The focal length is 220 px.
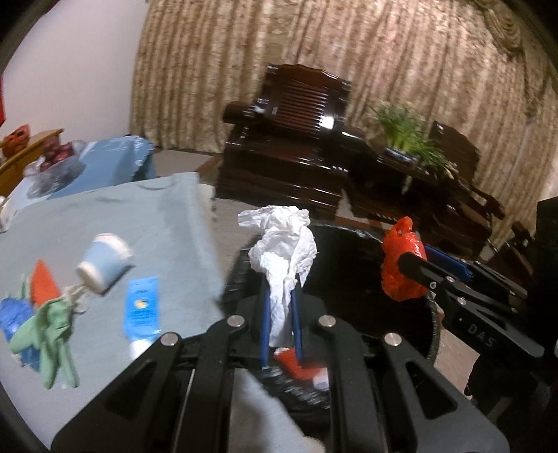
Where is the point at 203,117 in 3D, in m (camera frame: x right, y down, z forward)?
(-0.774, -1.110, 1.831)

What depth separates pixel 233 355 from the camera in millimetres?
62

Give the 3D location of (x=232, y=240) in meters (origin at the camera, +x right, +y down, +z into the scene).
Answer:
(-0.251, 0.060, 1.101)

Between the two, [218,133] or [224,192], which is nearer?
[224,192]

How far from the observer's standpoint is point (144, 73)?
149.8 cm

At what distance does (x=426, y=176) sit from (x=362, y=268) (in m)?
1.383

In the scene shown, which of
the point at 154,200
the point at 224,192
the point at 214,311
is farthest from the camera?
the point at 224,192

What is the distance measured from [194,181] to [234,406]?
42.4 centimetres

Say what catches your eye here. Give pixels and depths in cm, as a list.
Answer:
- blue tablecloth (122, 223): 32.5 cm
- blue tube (141, 310): 21.3 cm
- black-lined trash bin (352, 244): 40.3 cm
- tipped blue paper cup (105, 267): 21.0 cm
- crumpled white tissue (283, 244): 13.4 cm

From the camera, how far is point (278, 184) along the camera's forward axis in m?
1.271

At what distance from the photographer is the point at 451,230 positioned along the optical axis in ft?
4.282

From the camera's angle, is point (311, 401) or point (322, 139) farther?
point (322, 139)

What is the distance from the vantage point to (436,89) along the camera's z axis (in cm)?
128.9

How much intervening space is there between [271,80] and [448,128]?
1707 mm

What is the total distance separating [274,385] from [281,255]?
5.68 inches

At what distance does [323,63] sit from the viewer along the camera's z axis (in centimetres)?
141.0

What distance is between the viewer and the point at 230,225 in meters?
1.187

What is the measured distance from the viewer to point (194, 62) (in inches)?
58.13
